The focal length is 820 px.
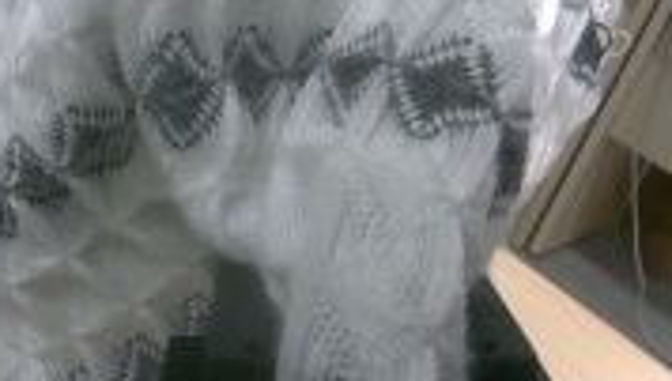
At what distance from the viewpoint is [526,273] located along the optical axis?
0.561 metres

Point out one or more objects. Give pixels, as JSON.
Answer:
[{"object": "cloth", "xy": [88, 69]}]

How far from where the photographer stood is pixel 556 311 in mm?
534

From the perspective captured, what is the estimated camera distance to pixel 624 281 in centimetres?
193.6

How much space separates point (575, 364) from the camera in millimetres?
491
